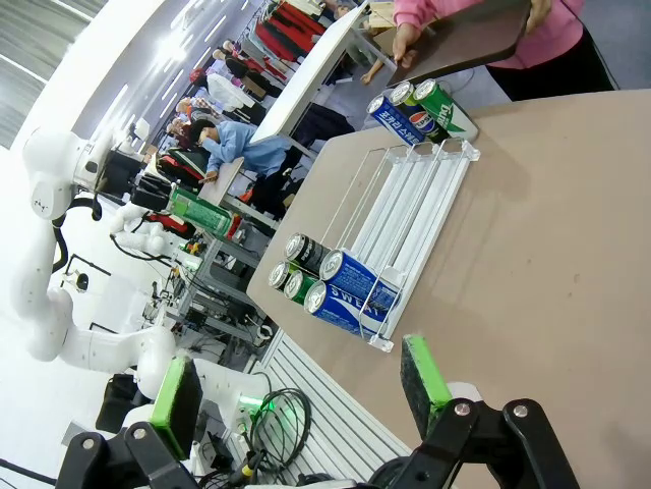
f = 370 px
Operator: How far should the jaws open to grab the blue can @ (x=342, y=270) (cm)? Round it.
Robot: 5 cm
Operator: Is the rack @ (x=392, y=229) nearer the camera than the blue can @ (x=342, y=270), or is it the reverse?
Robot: the blue can
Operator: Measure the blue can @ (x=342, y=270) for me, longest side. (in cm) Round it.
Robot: 14 cm
